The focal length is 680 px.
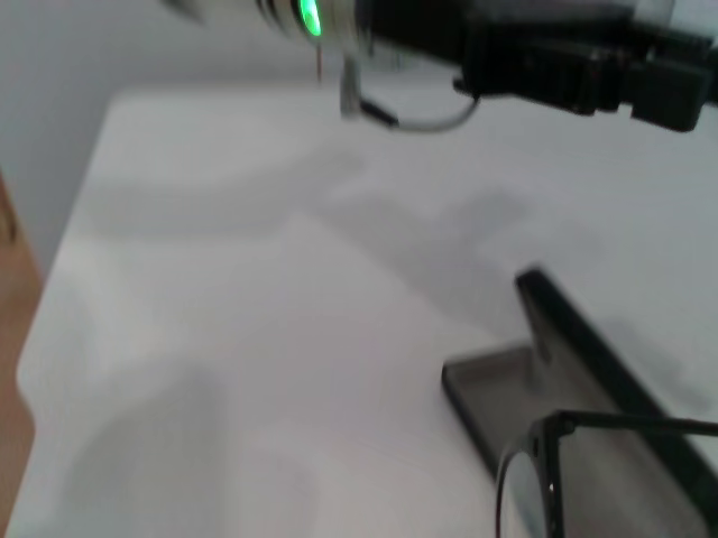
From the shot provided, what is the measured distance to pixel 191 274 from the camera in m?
0.493

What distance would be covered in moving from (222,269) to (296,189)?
110 mm

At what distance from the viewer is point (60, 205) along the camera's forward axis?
0.795 meters

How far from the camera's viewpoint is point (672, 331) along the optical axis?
47.0cm

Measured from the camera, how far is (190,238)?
522mm

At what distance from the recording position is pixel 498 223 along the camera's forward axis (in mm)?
545

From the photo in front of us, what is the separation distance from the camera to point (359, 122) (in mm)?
648

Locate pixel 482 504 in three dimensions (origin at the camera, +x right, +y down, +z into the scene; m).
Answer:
(0.062, 0.126, 0.367)

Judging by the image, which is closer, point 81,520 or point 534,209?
point 81,520

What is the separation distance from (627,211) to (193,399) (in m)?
0.375

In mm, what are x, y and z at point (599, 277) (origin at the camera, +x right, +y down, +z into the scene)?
(172, 5, 505)

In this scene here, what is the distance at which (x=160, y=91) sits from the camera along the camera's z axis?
68.6 cm

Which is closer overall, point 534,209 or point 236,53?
point 534,209

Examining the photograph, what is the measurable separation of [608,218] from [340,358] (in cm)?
26.2

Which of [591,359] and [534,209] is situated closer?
[591,359]

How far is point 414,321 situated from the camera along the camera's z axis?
1.530 ft

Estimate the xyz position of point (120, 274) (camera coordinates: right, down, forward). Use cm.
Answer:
(-17.7, 0.2, 49.0)

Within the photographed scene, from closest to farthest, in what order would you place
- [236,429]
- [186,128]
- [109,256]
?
[236,429]
[109,256]
[186,128]

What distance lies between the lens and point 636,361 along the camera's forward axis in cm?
44.8

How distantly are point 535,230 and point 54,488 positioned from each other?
1.240ft

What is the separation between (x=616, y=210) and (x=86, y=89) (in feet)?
1.750

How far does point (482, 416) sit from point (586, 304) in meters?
0.138

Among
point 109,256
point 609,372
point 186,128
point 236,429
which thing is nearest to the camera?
point 609,372
